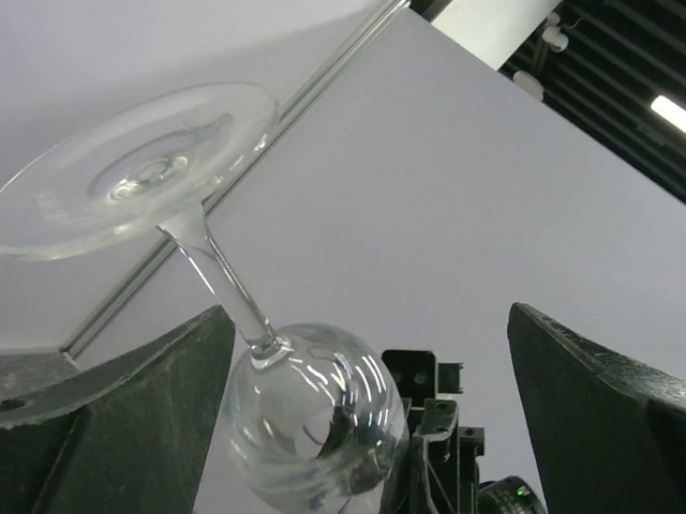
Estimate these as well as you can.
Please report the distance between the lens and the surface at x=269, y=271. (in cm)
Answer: 87.0 cm from the camera.
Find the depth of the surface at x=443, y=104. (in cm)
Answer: It's about 84.3 cm away.
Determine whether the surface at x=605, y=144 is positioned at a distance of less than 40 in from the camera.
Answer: no
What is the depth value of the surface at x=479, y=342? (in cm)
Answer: Estimated at 75.7 cm.
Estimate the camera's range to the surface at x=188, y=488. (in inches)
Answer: Somewhere near 4.5 in.
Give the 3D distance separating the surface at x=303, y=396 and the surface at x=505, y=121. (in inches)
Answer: Approximately 30.5 in.
